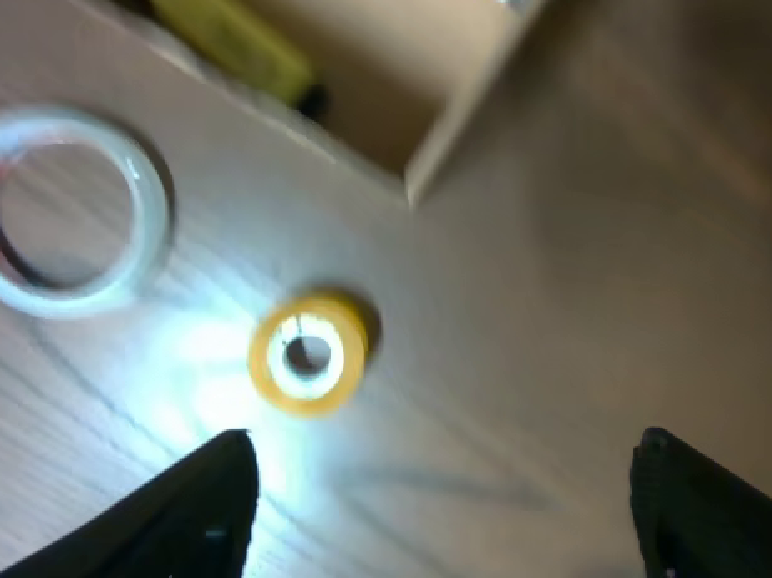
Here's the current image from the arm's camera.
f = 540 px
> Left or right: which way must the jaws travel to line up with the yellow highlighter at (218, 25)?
Left.
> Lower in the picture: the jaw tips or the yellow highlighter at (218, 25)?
The jaw tips.
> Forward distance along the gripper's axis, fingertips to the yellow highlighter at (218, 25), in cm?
Around 20.2 cm.
